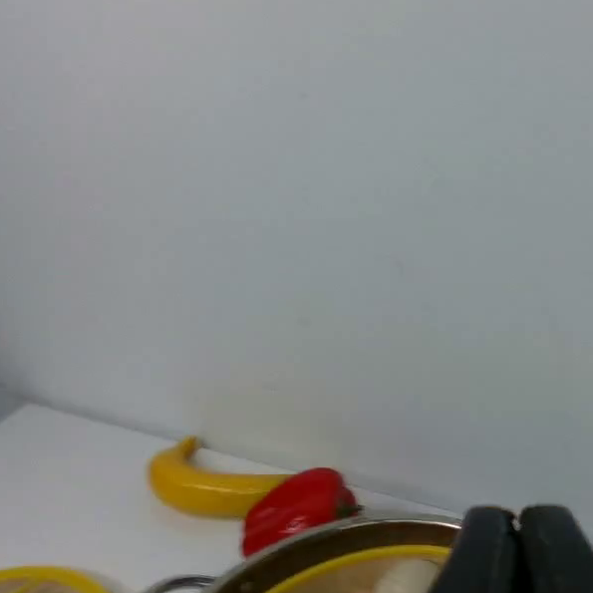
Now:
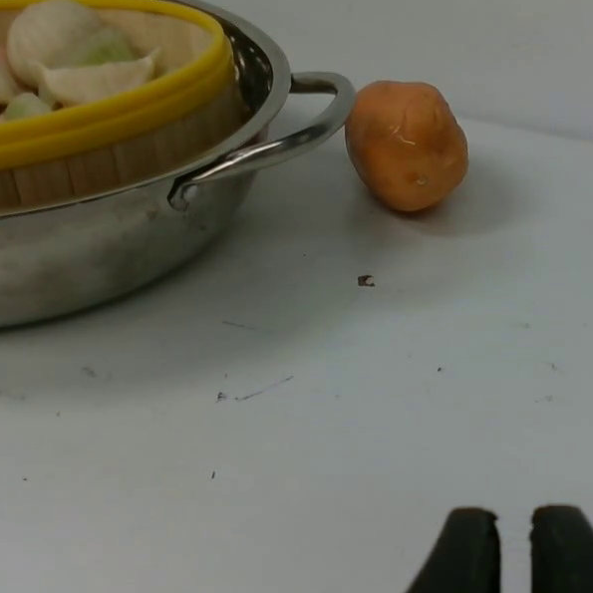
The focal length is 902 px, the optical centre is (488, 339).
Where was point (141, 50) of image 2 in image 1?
out of view
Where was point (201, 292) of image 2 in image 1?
out of view
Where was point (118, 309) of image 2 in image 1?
out of view
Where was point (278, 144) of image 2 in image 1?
out of view
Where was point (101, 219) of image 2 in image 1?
out of view
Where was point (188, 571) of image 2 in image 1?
out of view
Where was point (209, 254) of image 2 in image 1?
out of view
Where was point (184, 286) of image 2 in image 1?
out of view
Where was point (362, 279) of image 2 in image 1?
out of view
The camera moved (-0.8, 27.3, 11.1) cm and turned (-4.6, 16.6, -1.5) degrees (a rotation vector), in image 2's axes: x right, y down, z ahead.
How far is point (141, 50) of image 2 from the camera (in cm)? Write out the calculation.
In image 1: out of view, so can't triangulate
Estimated depth: about 48.2 cm
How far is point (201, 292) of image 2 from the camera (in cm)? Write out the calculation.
In image 1: out of view, so can't triangulate
Estimated depth: about 41.7 cm
